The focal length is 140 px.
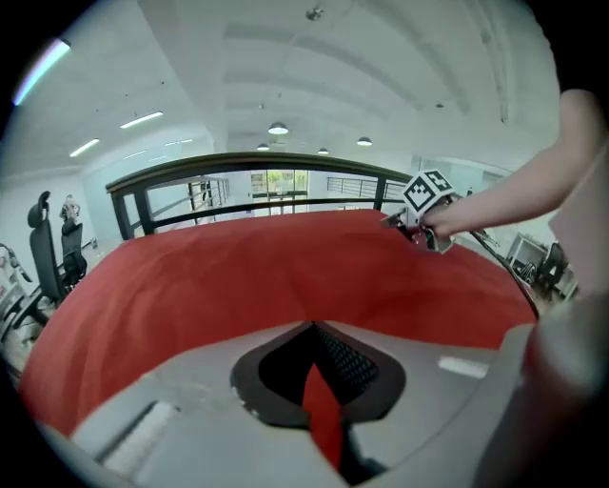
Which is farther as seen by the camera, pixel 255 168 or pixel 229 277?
pixel 255 168

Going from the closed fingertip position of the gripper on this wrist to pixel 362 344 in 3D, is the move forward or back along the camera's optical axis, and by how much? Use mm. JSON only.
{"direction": "back", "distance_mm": 35}

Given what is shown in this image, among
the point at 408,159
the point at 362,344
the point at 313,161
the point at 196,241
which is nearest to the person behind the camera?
the point at 362,344

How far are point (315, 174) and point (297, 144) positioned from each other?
228.9 centimetres

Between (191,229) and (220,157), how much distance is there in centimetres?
31.4

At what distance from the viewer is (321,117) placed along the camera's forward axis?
4506 mm

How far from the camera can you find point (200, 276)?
236mm

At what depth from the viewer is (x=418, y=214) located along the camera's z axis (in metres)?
0.25

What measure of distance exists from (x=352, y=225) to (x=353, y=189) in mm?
7560

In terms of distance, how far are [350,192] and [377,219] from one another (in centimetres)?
753.4

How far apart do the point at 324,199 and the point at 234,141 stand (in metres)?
7.18

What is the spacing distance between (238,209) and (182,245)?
13.60 inches

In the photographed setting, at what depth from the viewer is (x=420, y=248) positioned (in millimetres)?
293

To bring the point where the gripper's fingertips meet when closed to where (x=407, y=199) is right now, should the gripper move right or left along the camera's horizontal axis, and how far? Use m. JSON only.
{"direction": "right", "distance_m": 0.202}

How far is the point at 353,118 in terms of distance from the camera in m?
4.41

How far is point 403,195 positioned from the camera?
0.28 m

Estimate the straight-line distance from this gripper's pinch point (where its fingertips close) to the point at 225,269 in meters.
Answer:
0.24

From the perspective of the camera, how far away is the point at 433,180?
23.5cm

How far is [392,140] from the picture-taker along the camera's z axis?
4.55 m

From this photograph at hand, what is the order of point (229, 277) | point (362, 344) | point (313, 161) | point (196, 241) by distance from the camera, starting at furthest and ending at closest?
point (313, 161)
point (196, 241)
point (229, 277)
point (362, 344)

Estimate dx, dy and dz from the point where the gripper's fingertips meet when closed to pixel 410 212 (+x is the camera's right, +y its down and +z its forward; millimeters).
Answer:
(219, -135, 174)

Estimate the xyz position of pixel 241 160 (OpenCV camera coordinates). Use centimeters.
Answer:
(-29.3, -37.0, 52.3)

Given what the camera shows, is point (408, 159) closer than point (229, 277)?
No

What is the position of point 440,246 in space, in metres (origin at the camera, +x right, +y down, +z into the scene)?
(0.283, -0.003, 0.252)

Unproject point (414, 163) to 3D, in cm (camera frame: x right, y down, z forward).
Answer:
(416.6, -338.6, 454.6)

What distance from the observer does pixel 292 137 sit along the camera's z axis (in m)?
5.85
